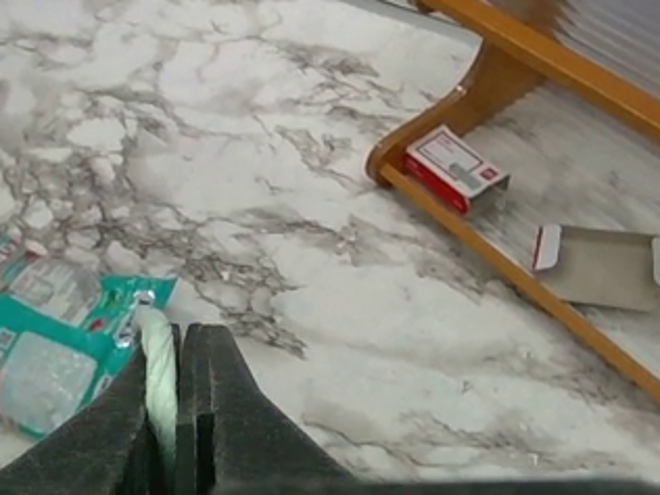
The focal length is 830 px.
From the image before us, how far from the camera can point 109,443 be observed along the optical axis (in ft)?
0.285

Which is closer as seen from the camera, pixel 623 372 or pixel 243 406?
pixel 243 406

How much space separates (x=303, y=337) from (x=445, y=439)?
114 millimetres

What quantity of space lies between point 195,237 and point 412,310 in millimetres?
172

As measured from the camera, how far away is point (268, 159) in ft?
2.159

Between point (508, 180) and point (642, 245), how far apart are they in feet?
0.315

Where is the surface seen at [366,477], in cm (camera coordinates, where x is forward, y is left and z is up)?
(49.2, -2.0, -13.5)

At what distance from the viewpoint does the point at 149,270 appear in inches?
23.58

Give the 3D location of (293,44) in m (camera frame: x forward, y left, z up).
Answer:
(0.743, 0.034, 0.183)

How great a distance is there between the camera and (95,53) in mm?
766

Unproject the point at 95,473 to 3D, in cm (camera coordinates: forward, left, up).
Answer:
(7.9, 2.3, -2.2)

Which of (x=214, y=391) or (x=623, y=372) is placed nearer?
(x=214, y=391)

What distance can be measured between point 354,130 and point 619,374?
27.4 centimetres

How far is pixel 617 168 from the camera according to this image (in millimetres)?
619

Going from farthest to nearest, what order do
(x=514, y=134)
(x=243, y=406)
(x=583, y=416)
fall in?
(x=514, y=134) > (x=583, y=416) > (x=243, y=406)

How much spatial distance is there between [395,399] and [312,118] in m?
0.264

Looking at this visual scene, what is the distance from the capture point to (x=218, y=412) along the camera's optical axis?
0.098 metres

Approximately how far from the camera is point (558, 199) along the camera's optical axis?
0.606m

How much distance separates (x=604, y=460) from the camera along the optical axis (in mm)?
489

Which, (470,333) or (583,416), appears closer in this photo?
(583,416)

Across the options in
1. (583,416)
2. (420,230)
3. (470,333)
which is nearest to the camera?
(583,416)

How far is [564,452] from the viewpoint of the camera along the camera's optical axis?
49.4cm

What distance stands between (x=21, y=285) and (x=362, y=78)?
33.3 cm
